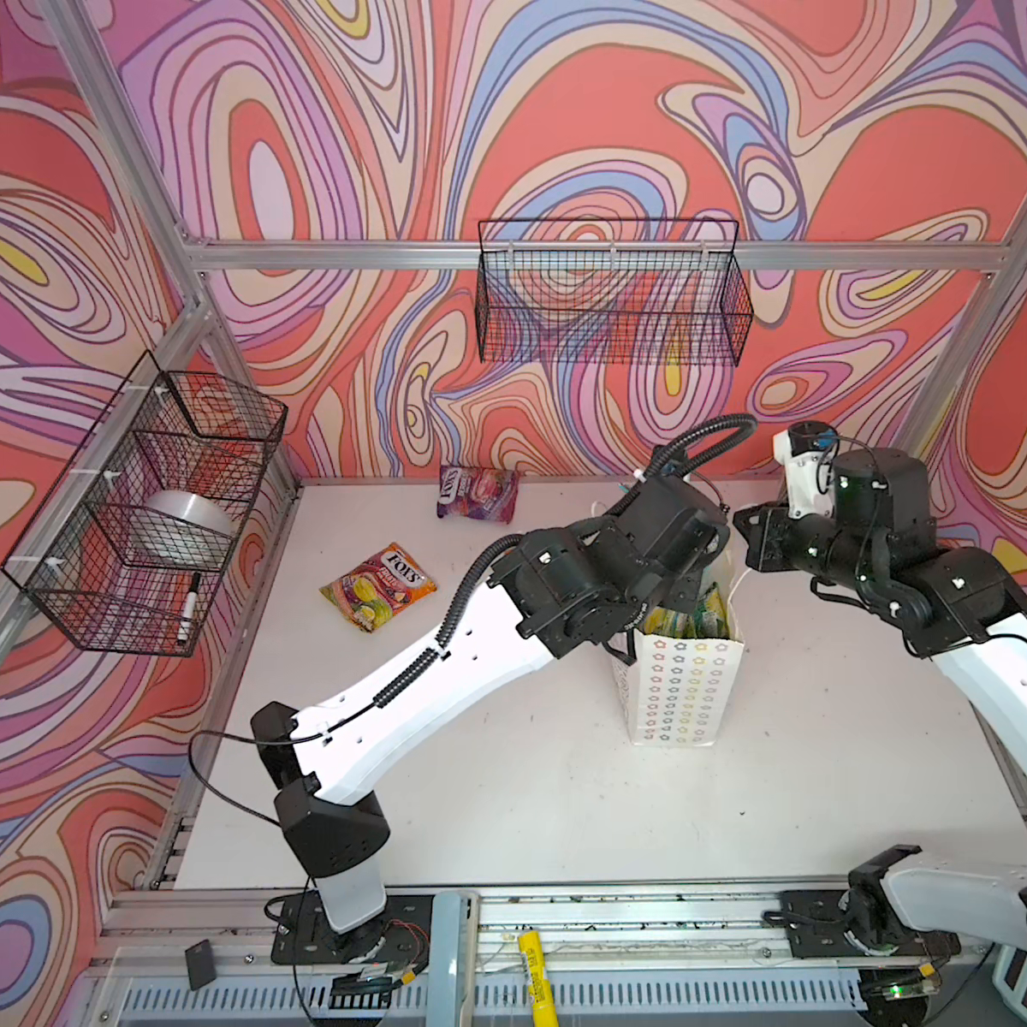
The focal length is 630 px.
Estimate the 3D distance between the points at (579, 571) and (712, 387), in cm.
78.9
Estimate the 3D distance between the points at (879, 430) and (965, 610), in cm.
86.1
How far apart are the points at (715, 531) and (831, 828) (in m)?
0.587
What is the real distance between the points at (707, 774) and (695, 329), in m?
0.700
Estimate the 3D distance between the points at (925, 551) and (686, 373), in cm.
68.1
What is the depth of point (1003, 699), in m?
0.443
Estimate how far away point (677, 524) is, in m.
0.450
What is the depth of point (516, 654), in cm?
43.1
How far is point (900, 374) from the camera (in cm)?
111.5
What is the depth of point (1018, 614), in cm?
45.9
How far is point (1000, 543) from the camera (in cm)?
96.7
